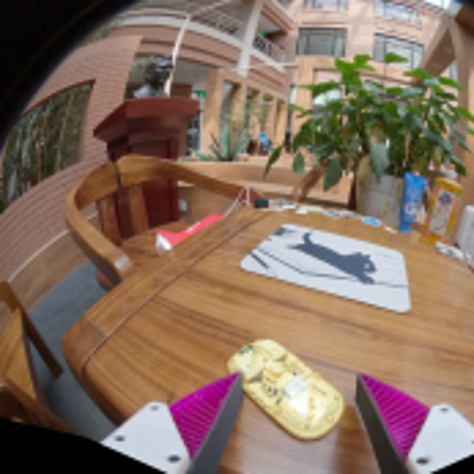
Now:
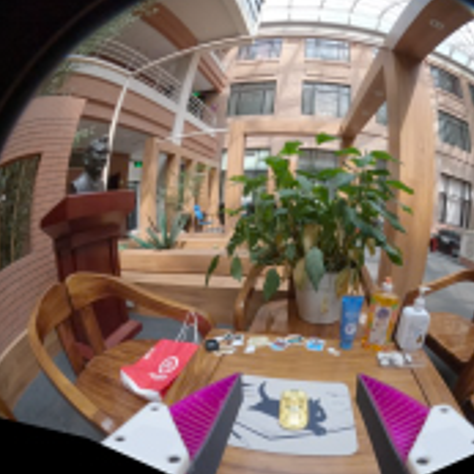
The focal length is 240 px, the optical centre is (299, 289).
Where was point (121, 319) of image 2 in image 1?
[172, 217]
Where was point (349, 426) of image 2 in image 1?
[402, 284]
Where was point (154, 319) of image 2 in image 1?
hidden
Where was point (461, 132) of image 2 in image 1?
out of view
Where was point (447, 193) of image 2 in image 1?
out of view
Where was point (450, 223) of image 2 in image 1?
out of view
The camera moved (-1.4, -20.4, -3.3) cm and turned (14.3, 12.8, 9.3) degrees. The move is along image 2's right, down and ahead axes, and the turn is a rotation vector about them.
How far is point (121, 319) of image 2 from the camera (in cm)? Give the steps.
Match in image 1: (172, 217)
Lens distortion: too large to triangulate
Estimated depth ~ 143.4 cm
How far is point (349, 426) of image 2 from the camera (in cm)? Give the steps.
Match in image 1: (402, 284)
Lens distortion: too large to triangulate
Estimated depth ~ 41.3 cm
